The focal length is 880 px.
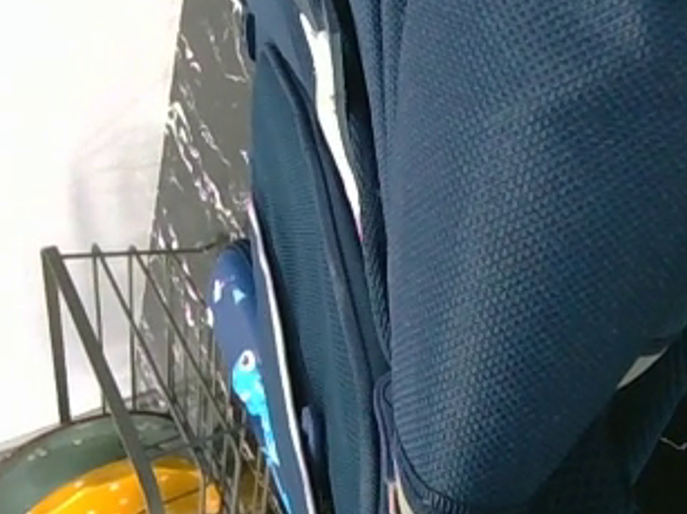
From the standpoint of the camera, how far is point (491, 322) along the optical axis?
3.57 inches

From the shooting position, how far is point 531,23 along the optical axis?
3.38 inches

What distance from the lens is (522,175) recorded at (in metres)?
0.087

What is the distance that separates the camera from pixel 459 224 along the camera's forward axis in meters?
0.091

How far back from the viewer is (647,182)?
8.5 cm

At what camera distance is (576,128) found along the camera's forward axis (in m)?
0.085

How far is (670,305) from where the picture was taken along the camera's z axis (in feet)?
0.300

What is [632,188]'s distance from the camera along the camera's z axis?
0.086 meters

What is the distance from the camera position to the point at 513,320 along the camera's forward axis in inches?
3.54
